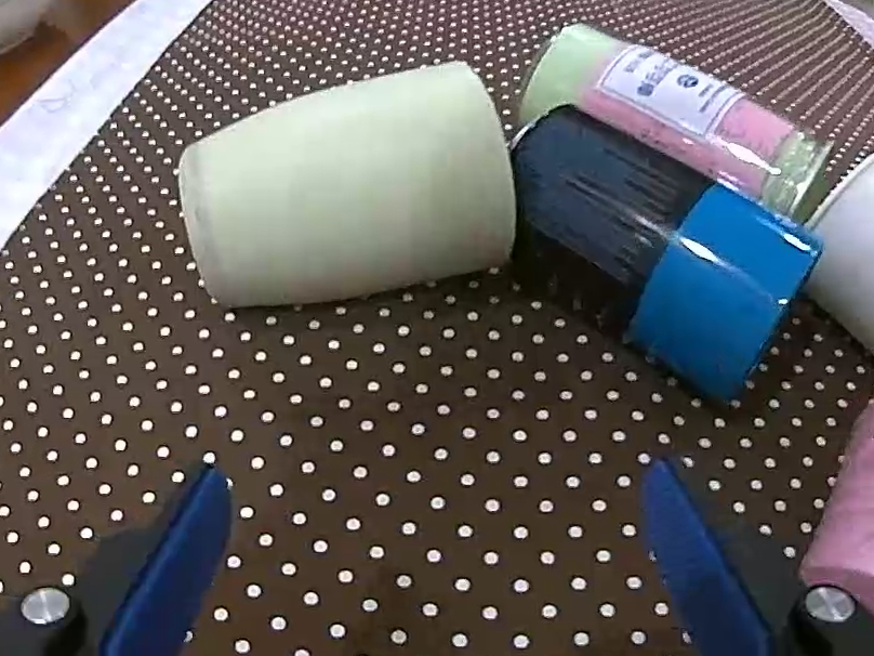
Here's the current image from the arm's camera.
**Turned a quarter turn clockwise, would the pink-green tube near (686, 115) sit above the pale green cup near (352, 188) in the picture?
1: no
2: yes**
1

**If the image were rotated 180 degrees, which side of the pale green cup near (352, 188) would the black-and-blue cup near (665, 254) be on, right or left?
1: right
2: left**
2

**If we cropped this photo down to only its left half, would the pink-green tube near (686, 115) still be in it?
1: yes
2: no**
2

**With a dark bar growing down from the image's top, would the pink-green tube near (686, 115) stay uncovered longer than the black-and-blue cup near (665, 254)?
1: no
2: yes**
1

